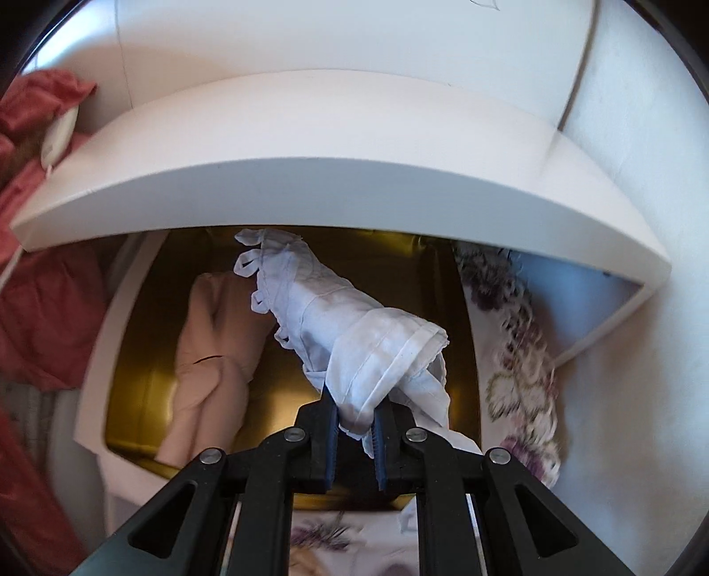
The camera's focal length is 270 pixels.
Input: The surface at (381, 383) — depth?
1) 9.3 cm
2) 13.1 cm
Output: 1
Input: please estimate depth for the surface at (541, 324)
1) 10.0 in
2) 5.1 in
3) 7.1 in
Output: 1
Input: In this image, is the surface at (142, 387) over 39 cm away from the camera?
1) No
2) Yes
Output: 1
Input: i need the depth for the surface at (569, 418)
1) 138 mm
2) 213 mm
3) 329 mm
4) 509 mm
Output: 2
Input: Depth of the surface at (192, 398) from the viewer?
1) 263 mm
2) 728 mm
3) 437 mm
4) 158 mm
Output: 4
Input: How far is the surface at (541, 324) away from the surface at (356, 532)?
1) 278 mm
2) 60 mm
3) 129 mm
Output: 1
